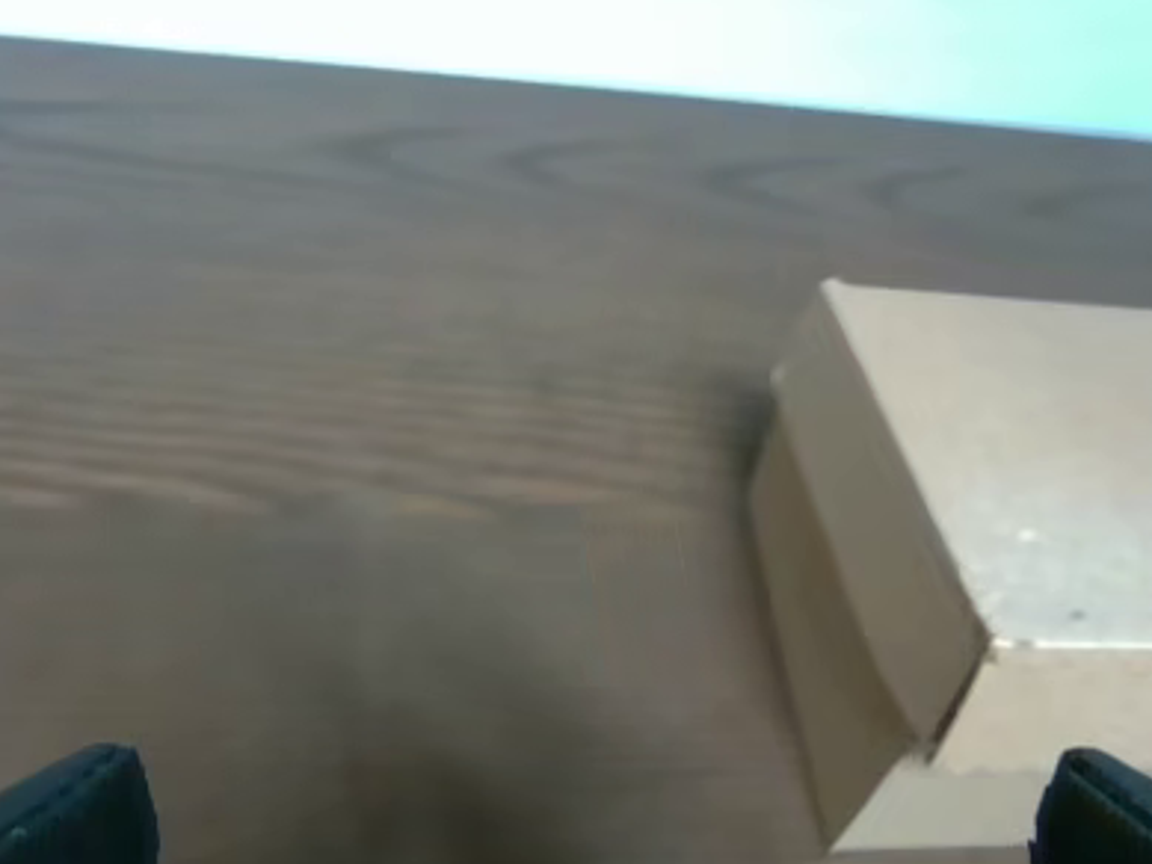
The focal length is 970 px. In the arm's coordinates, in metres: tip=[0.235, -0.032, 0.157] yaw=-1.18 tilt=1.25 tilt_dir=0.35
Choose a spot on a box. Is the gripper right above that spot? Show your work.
Box: pixel (1144, 528)
Spot straight below the gripper: below the image
Offset right in the image ≈ 0.139 m
Offset up in the image ≈ 0.104 m
Image right, in the arm's axes = (cos(yaw), sin(yaw)) = (cos(-1.18), sin(-1.18)) = (0.381, -0.925)
Image up, in the arm's axes = (-sin(yaw), cos(yaw)) = (0.925, 0.381)
Move = offset right × image right + offset up × image up = 0.139 × (0.381, -0.925) + 0.104 × (0.925, 0.381) = (0.149, -0.089) m
Goal = tip + move = (0.235, -0.032) + (0.149, -0.089) = (0.384, -0.121) m
Distance to move = √(0.149² + (-0.089)²) = 0.174 m
Lined up (within 0.02 m)? 0.174 ≥ 0.02, so no
